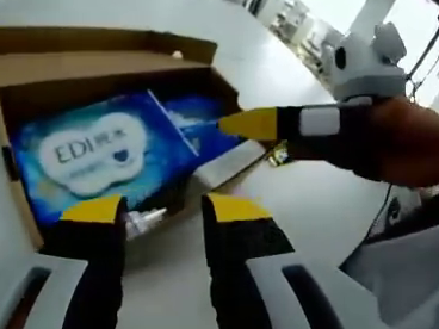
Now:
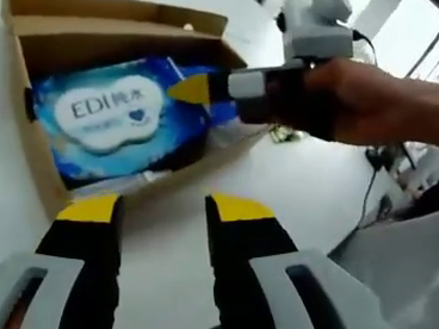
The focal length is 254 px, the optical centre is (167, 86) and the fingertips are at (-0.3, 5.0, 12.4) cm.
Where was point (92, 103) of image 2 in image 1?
[75, 146]
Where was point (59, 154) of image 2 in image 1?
[44, 204]
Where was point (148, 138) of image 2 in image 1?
[133, 177]
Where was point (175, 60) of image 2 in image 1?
[158, 93]
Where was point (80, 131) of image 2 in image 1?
[65, 176]
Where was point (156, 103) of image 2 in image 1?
[140, 141]
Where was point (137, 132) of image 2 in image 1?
[123, 173]
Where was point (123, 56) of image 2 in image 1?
[107, 92]
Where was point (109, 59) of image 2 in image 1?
[91, 98]
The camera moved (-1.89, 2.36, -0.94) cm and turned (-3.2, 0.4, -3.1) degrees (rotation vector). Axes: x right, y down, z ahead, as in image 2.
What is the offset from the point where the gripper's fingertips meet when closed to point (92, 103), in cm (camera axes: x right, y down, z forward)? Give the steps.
Match in image 1: (75, 146)
Lens distortion: too large to triangulate
Estimated depth: about 23.6 cm
Right of the camera: about -7.2 cm
Down from the camera: about 1.6 cm
Offset = (right, down, depth) - fingertips = (-7.2, 1.6, 23.6) - (-0.3, 5.0, 12.4) = (-6.9, -3.4, 11.2) cm
Between the fingers? no
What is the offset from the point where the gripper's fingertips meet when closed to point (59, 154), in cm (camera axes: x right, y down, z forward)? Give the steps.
Match in image 1: (44, 204)
Lens distortion: too large to triangulate
Estimated depth: about 19.2 cm
Right of the camera: about -9.0 cm
Down from the camera: about 5.7 cm
Offset = (right, down, depth) - fingertips = (-9.0, 5.7, 19.2) - (-0.3, 5.0, 12.4) = (-8.7, 0.7, 6.8) cm
Between the fingers? no
